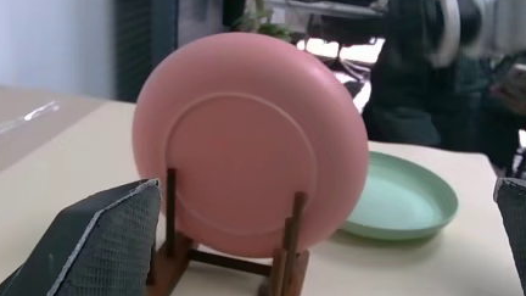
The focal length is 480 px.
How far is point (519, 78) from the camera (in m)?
1.048
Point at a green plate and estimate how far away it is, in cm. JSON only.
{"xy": [408, 202], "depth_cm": 56.6}
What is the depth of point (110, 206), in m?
0.078
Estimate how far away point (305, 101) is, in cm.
33.1
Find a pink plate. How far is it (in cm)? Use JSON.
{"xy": [253, 123], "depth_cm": 34.2}
